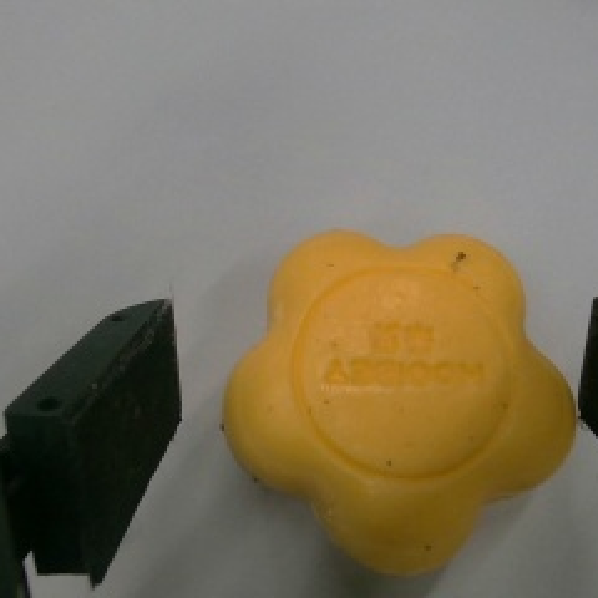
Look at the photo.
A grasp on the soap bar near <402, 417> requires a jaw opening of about 5.9 centimeters.
